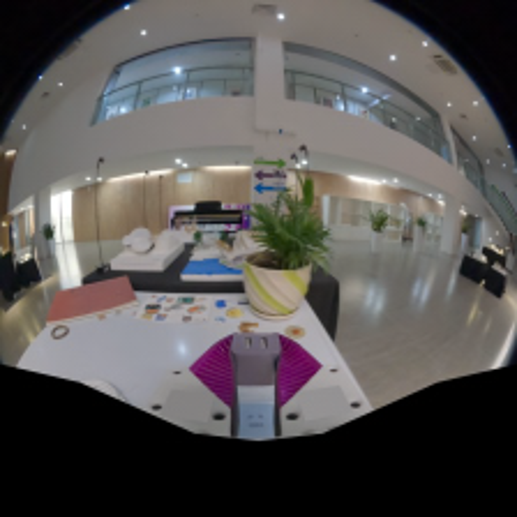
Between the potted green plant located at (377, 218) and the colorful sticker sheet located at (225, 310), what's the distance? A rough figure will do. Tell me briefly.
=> Roughly 478 centimeters.
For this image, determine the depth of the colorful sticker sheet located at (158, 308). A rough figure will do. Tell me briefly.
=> Its depth is about 54 centimeters.
